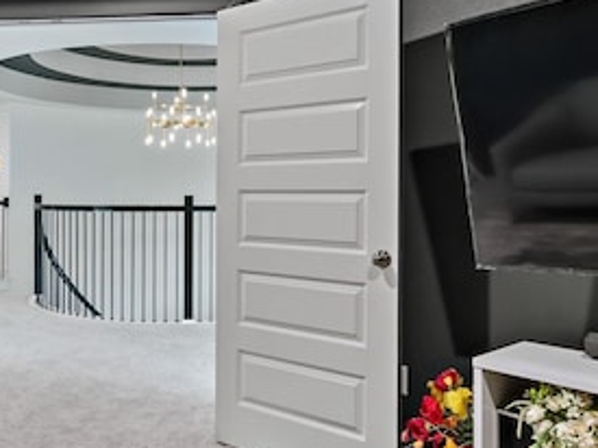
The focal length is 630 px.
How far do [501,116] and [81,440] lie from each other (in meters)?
2.27

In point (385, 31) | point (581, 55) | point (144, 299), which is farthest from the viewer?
point (144, 299)

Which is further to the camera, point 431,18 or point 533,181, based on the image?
point 431,18

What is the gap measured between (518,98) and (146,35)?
3.63 metres

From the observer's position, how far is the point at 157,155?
9.25 m

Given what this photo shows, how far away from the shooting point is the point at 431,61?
2.56m

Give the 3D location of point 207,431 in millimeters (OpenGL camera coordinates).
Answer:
(-448, -983, -3046)

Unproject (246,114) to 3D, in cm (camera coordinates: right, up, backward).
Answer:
(-24, 48, -273)

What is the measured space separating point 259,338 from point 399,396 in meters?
0.64

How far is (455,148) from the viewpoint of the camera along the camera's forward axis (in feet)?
8.27

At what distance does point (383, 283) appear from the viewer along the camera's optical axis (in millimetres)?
2419

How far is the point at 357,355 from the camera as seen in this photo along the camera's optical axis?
2.49 meters

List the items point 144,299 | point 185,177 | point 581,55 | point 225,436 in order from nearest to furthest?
point 581,55 → point 225,436 → point 144,299 → point 185,177

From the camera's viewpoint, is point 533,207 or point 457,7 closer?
point 533,207

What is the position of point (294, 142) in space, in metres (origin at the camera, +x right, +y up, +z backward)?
(-0.03, 0.34, -2.59)

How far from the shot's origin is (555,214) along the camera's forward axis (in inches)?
79.3

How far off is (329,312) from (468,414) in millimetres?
608

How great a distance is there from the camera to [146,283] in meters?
8.51

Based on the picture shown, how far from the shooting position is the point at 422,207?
2.64 m

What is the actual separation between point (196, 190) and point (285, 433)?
23.5ft

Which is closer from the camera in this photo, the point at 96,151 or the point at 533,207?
the point at 533,207

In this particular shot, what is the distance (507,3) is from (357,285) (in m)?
1.17

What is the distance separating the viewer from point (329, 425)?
2.57m
